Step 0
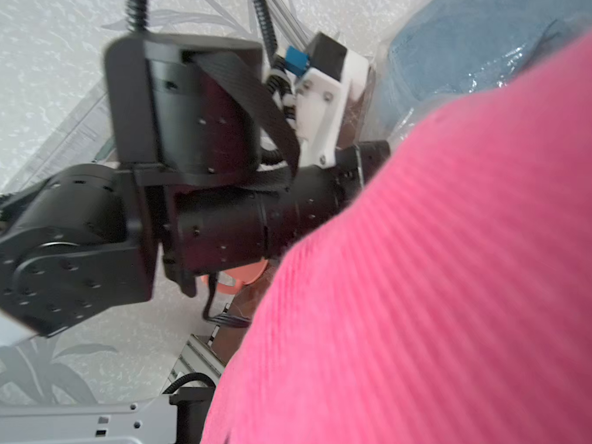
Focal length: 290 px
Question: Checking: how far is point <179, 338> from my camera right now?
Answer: about 63.4 cm

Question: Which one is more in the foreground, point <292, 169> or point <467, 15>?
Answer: point <292, 169>

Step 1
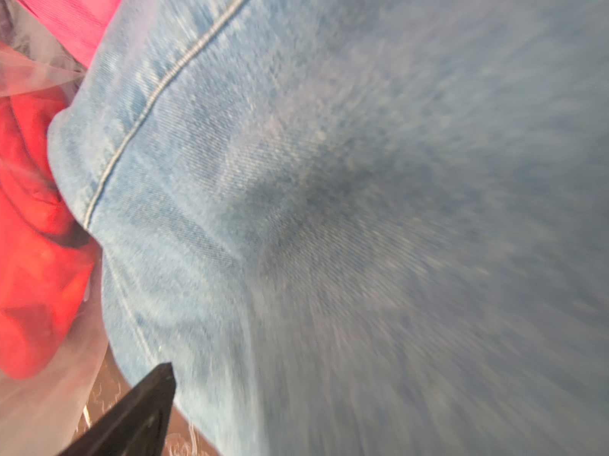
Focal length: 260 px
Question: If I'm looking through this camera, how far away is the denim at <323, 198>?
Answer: about 9.5 cm

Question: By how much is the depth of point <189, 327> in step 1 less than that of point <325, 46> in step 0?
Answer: 7.1 cm

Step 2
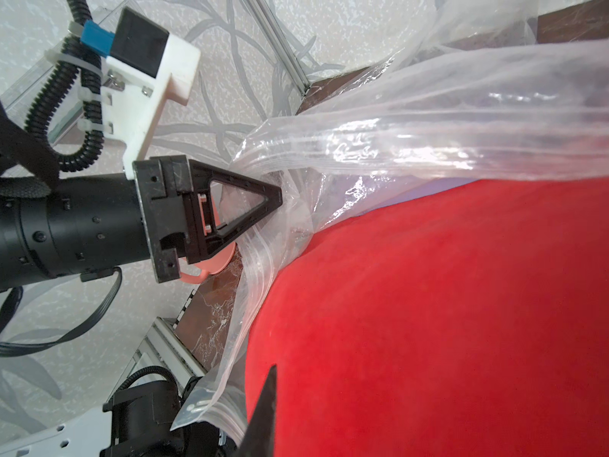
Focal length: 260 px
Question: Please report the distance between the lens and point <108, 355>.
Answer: about 53.4 cm

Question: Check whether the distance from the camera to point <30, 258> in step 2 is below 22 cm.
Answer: yes

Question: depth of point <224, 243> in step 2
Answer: about 17.8 cm

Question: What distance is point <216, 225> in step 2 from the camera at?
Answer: about 17.5 cm

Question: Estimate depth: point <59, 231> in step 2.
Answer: about 14.7 cm

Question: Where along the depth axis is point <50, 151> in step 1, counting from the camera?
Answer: about 15.2 cm

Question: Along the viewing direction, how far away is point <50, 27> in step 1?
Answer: about 15.0 cm

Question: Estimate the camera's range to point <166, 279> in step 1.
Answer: about 13.3 cm

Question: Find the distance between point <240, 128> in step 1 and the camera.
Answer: about 9.6 cm

